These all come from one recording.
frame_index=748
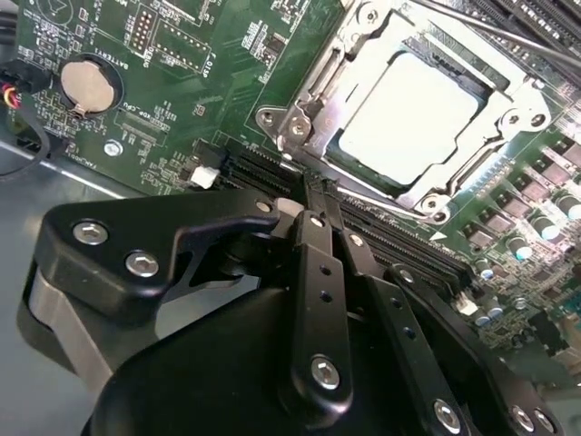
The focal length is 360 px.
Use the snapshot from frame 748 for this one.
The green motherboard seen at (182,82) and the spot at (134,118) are 1.1 in apart.
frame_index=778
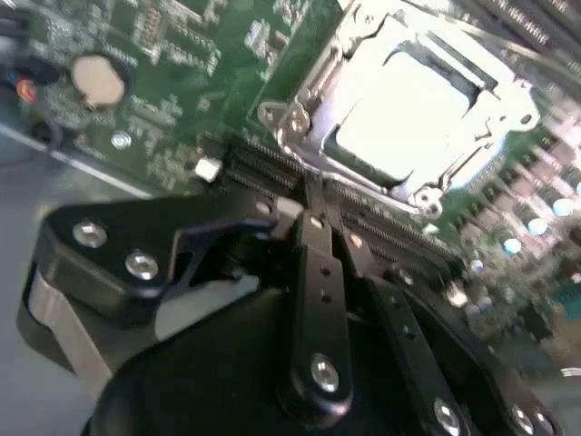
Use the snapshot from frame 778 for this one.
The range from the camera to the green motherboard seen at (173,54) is 5.6 in.
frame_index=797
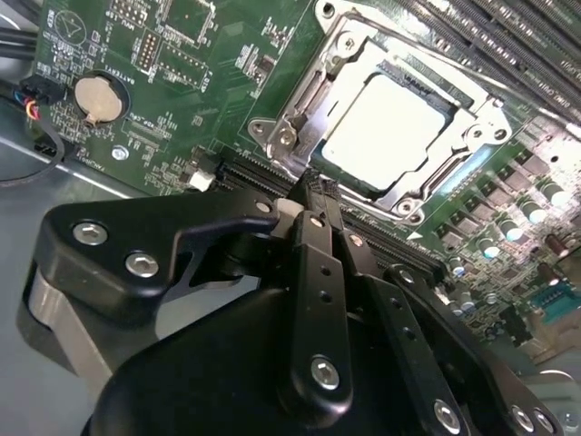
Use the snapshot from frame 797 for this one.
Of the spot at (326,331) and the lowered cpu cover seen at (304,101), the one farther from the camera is the lowered cpu cover seen at (304,101).
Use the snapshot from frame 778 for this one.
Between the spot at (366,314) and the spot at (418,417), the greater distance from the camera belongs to the spot at (366,314).
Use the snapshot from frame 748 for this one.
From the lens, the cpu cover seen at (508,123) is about 5.5 in away.
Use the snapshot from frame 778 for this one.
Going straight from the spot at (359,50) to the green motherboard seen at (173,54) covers 2.9 in.
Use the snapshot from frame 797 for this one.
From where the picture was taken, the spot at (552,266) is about 8.1 in away.
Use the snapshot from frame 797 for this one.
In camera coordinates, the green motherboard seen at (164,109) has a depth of 6.4 in.
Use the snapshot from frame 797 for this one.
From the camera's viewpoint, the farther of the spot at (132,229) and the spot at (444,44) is the spot at (444,44).
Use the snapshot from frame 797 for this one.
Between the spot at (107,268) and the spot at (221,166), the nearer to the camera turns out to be the spot at (107,268).
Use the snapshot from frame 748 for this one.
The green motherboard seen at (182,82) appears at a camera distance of 5.5 in.
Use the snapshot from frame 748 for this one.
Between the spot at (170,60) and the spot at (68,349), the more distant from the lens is the spot at (170,60).
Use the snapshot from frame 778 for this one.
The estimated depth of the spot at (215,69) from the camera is 5.7 in.
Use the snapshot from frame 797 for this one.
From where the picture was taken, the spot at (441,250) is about 8.0 in away.
